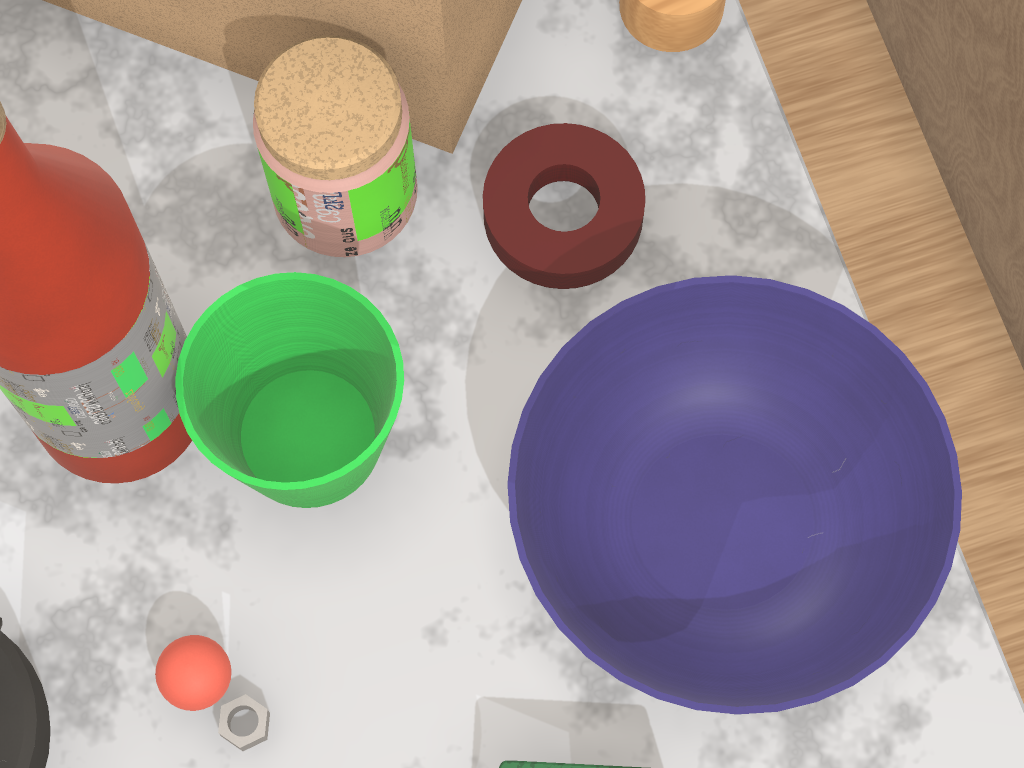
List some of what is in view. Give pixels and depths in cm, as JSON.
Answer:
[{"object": "nut", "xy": [237, 707], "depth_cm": 90.1}, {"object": "ball", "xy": [193, 672], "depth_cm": 88.3}]

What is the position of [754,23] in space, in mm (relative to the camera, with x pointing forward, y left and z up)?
(1911, -212, 316)

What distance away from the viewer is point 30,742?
34.38 inches

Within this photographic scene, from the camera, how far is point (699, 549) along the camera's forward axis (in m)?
0.925

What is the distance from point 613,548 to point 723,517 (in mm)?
49

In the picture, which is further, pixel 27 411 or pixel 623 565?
pixel 623 565

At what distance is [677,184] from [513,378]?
0.386ft

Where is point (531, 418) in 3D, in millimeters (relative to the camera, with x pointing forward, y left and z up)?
(891, -8, -14)

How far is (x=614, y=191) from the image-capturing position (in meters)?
0.960

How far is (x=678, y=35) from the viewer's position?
986 millimetres

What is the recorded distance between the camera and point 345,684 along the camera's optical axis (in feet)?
2.993

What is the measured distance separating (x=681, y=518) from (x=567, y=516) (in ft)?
0.170

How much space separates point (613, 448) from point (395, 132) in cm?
16.4

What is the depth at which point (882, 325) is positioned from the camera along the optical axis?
182.4cm

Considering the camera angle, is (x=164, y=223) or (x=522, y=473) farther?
(x=164, y=223)

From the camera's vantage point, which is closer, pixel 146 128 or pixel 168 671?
pixel 168 671

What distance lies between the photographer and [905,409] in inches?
35.55

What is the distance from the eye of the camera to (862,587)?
35.64 inches
